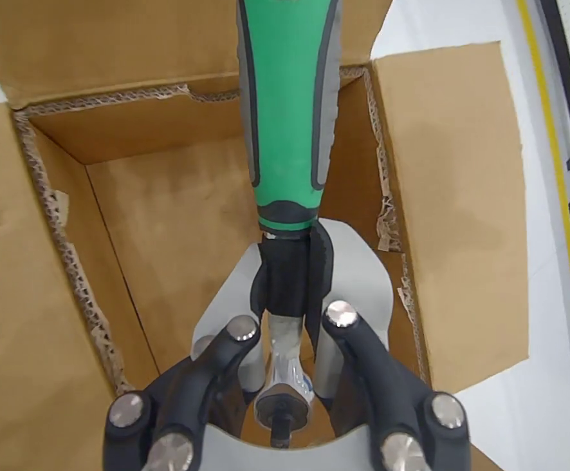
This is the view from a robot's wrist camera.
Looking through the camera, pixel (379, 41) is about 47.1 inches away.
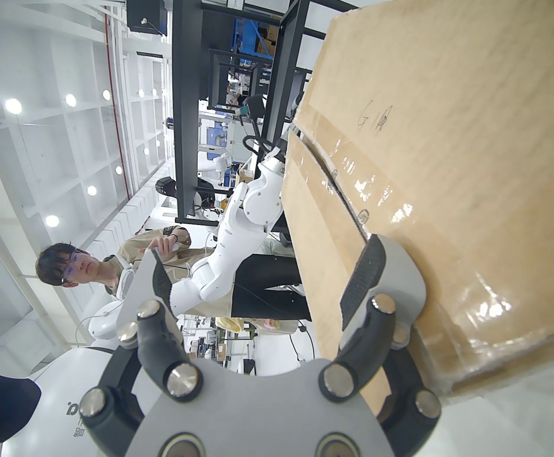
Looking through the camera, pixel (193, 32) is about 25.0 inches away.
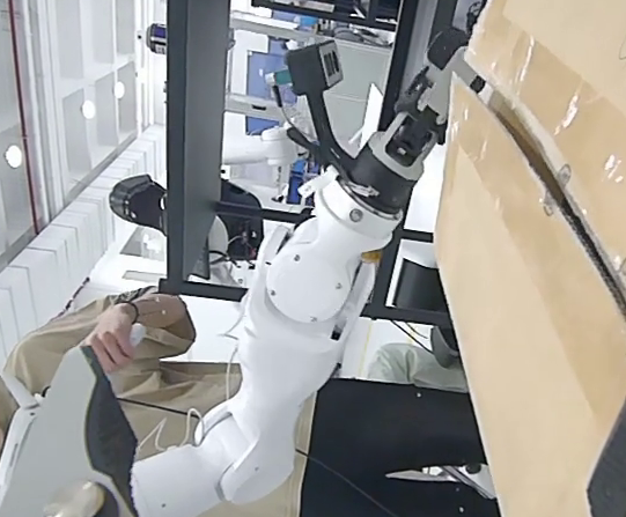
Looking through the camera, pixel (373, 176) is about 18.3 inches away.
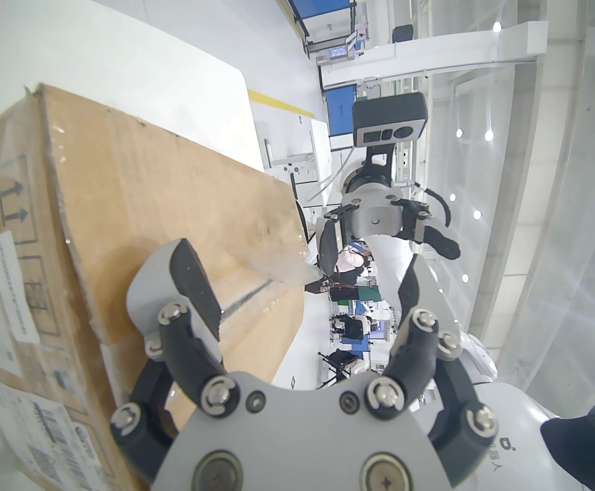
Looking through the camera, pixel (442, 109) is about 260.0 inches away.
